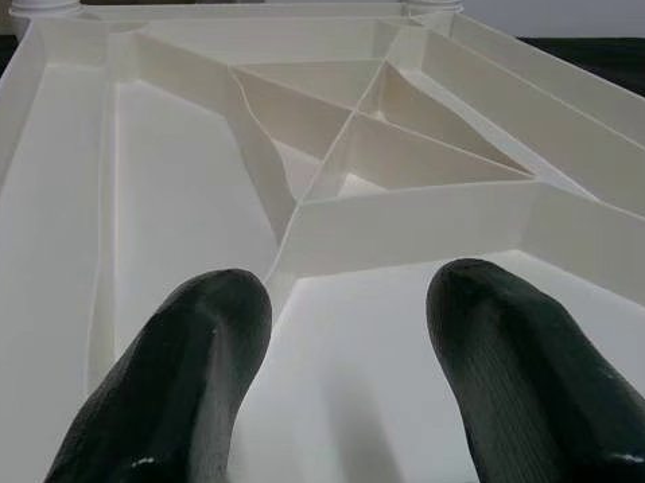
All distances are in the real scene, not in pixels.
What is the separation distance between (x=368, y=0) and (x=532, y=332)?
490mm

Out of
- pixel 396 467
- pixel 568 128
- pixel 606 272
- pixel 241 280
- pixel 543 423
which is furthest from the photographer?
pixel 568 128

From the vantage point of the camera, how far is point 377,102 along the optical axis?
0.34 metres

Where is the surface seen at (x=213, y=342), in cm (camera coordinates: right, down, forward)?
(-1.4, 1.3, 7.1)

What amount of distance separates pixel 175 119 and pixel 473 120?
0.19m

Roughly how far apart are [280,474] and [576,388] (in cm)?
9.2

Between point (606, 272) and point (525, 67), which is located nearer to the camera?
point (606, 272)

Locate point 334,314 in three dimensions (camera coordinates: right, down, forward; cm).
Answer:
(0.4, 2.5, 18.7)

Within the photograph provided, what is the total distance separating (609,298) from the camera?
0.718ft

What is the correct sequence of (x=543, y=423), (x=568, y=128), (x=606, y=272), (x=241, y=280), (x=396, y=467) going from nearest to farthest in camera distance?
(x=543, y=423)
(x=241, y=280)
(x=396, y=467)
(x=606, y=272)
(x=568, y=128)

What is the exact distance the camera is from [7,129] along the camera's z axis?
0.25 m

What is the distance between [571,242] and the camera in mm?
224

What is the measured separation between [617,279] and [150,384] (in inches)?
8.11

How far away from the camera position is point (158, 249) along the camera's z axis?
0.686ft

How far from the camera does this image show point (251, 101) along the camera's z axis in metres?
0.30

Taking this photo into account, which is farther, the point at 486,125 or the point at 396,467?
the point at 486,125

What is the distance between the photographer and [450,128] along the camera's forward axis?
11.60 inches

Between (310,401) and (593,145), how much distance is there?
0.718 ft

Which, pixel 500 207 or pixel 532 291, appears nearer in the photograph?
pixel 532 291

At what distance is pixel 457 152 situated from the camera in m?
0.24

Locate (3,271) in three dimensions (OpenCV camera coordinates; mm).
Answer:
(-112, 10, 187)

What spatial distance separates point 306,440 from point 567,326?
90 mm

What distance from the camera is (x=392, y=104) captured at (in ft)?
1.10
